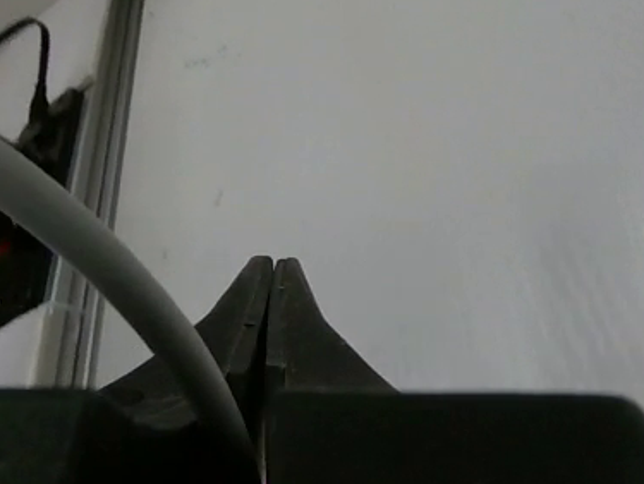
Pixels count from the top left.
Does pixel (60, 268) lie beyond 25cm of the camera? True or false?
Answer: true
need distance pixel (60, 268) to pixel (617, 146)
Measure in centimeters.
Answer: 31.4cm
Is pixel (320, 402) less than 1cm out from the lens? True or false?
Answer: false
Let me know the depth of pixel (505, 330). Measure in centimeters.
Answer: 20.7cm
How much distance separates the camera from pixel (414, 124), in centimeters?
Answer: 27.0cm
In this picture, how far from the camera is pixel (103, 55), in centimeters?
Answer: 52.0cm
